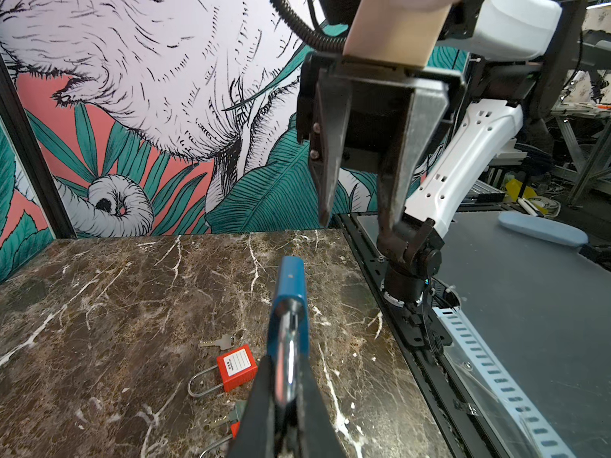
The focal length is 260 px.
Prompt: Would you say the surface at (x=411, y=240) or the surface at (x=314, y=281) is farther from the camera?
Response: the surface at (x=314, y=281)

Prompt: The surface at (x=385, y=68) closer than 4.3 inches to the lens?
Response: no

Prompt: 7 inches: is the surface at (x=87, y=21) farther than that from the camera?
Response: yes

